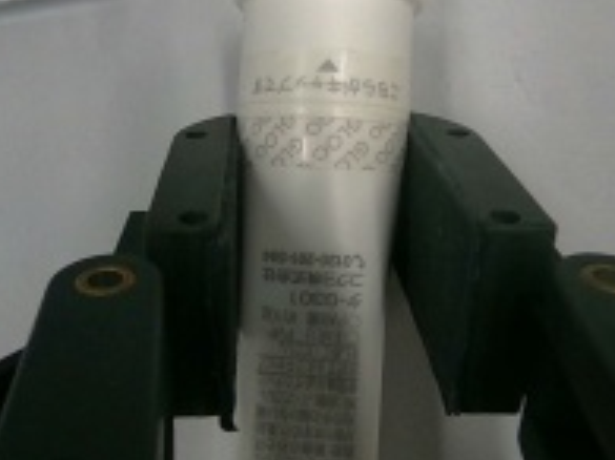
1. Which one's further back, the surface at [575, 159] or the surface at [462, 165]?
surface at [575, 159]
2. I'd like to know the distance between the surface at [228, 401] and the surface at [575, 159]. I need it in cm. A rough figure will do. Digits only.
7
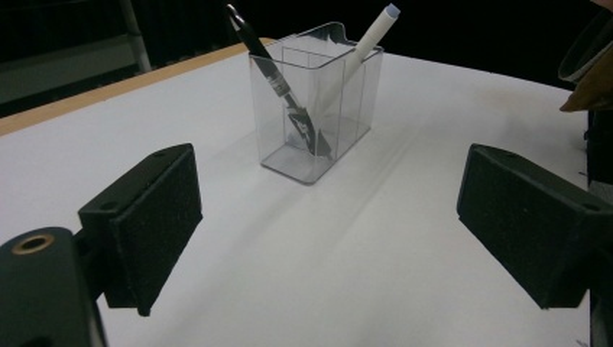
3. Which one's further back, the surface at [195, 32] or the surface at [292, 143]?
surface at [195, 32]
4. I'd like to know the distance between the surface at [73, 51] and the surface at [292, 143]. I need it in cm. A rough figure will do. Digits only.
173
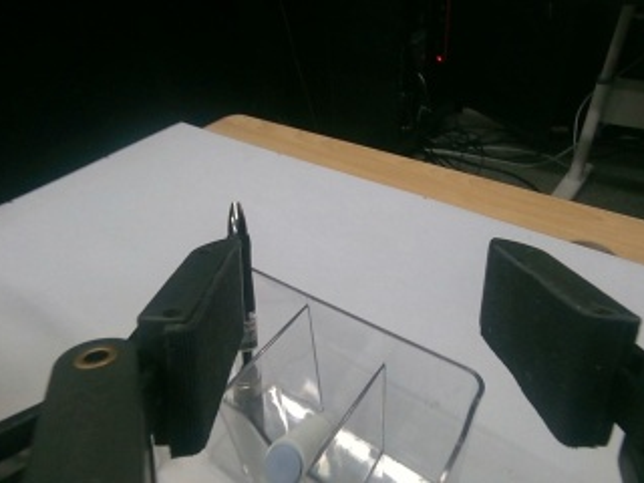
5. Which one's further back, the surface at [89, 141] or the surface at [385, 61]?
surface at [385, 61]
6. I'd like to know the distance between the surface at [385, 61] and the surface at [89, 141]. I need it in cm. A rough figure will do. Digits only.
100
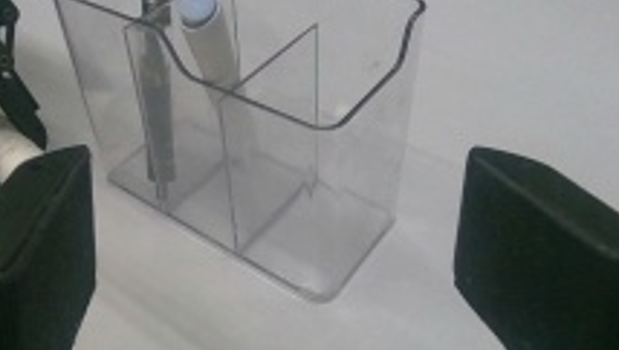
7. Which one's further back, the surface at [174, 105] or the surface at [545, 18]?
surface at [545, 18]
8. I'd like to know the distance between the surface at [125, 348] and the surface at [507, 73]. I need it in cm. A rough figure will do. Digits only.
25
